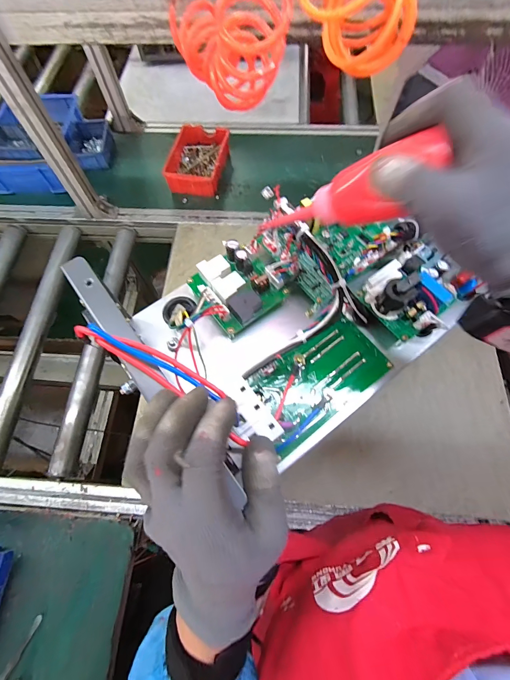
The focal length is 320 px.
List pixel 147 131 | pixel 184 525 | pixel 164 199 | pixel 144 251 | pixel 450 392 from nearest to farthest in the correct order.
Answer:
pixel 184 525, pixel 450 392, pixel 164 199, pixel 147 131, pixel 144 251

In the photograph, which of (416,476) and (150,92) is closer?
(416,476)

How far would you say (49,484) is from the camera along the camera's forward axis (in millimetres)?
570

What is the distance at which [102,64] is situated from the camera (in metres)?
0.798

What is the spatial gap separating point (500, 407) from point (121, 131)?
116.9 cm

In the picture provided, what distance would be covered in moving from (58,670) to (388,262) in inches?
28.07

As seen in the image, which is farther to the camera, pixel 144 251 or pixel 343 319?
pixel 144 251

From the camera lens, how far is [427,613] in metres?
0.191

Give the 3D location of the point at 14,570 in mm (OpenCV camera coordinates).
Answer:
(-366, 351, 491)

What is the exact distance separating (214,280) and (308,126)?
80.3 centimetres

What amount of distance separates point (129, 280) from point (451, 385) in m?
0.916

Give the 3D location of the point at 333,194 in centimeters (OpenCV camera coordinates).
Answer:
(6.2, -11.5, 25.5)

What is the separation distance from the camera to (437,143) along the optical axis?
20.2cm

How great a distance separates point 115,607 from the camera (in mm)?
479

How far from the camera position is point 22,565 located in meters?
0.495

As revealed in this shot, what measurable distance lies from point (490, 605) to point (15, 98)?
34.42 inches

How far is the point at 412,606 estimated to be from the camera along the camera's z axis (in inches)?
7.76

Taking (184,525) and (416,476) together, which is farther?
(416,476)

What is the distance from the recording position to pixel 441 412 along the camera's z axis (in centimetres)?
61.2

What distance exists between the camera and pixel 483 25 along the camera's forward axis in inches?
17.78

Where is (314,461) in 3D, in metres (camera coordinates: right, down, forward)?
(0.108, 0.222, 0.588)

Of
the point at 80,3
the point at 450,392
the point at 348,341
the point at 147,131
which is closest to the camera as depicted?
the point at 348,341

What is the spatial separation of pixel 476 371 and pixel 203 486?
2.069 feet
